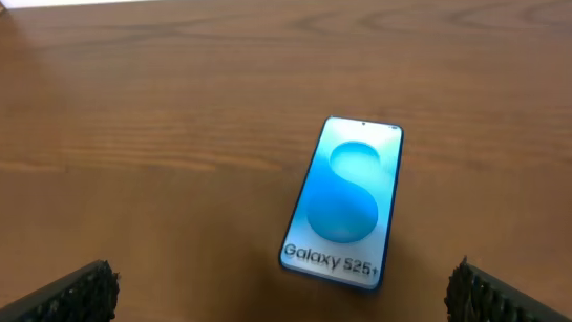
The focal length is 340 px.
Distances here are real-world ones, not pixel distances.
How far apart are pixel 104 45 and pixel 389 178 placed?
432mm

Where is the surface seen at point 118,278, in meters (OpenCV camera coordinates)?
(-0.128, 0.089, 0.257)

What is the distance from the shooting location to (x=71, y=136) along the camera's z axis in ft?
1.187

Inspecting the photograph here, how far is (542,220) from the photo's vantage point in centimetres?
25.7

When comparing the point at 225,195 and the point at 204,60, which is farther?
the point at 204,60

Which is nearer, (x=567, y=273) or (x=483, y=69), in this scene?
(x=567, y=273)

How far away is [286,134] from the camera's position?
336 millimetres

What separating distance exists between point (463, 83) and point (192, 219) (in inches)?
12.07

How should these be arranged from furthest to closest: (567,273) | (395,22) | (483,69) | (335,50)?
(395,22) > (335,50) > (483,69) > (567,273)

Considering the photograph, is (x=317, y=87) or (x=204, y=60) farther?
(x=204, y=60)

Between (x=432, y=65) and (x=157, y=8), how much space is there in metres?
0.417

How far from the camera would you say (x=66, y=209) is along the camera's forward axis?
0.302 metres

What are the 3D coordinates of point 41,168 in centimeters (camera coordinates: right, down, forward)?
(-24.4, 0.7, 33.7)

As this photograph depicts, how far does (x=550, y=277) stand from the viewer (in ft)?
0.757

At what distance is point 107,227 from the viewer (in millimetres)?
287

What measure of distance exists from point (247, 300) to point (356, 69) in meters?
0.274

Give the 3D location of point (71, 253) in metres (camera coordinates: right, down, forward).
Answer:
(-0.174, 0.075, 0.274)

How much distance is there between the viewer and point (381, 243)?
247mm

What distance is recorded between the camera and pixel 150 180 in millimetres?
314

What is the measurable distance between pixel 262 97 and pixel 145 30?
0.245m

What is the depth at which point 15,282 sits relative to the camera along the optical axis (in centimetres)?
26.2

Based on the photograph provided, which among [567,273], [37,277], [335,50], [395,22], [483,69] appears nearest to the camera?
[567,273]

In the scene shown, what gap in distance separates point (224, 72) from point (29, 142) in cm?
22.4
